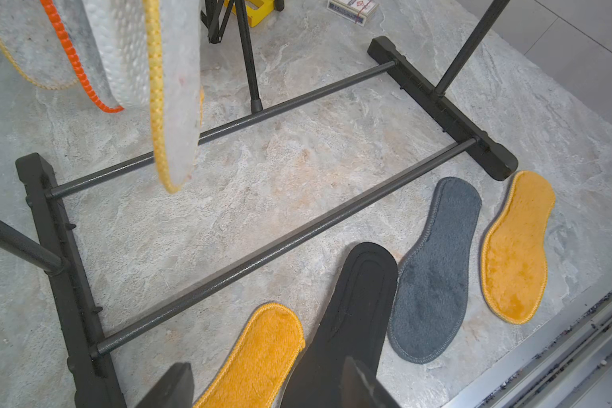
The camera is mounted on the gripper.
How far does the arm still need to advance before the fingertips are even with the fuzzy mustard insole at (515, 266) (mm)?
approx. 212mm
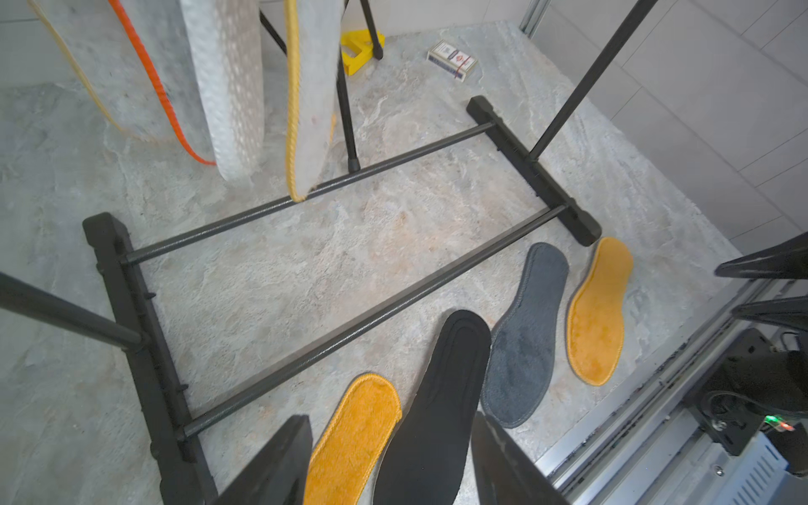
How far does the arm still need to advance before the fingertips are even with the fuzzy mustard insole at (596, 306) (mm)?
approx. 273mm
